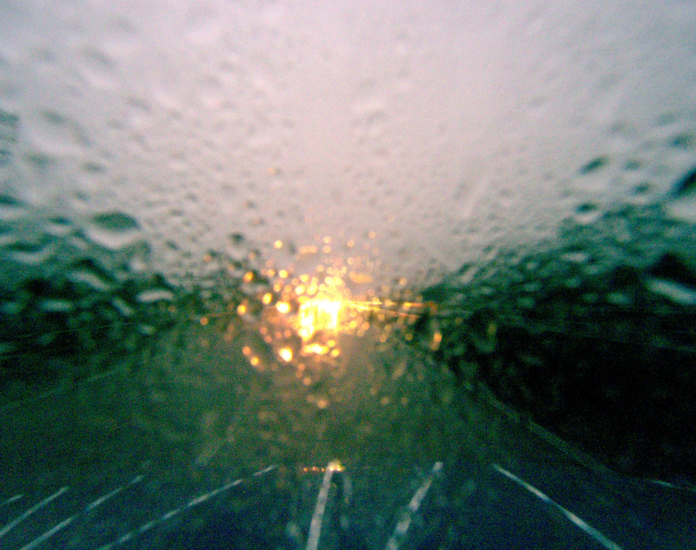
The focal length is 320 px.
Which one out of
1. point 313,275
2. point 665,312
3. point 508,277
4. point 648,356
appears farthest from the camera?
point 508,277

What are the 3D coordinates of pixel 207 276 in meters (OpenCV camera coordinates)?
(-19.53, 0.23, 43.19)

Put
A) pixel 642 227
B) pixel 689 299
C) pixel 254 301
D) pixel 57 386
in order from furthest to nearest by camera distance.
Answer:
pixel 254 301
pixel 642 227
pixel 689 299
pixel 57 386

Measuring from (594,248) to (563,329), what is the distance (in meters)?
26.5

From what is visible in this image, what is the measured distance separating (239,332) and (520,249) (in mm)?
32672

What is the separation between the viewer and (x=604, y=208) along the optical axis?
28.3 m

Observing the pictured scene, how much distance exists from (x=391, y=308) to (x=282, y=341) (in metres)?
9.94

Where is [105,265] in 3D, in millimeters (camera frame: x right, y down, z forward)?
(-17254, -666, 21885)

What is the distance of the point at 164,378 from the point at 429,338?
9.09m

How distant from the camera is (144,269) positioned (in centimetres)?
2246

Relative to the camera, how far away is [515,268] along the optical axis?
3510 cm

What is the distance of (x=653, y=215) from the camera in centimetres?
2546

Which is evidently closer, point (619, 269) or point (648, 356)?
point (648, 356)

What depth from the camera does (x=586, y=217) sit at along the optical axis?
30022mm

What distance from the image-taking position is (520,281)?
34.7 m

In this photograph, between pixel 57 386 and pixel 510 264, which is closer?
pixel 57 386

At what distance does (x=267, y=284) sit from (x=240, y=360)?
58747 millimetres

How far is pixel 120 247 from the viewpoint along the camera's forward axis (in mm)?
18988

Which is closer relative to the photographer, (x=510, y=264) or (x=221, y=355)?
(x=221, y=355)

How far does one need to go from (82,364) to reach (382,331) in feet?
36.8

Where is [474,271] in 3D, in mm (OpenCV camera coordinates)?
(19327, -330, 50849)

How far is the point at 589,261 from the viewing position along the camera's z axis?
96.3 feet

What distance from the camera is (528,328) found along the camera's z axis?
1248 centimetres
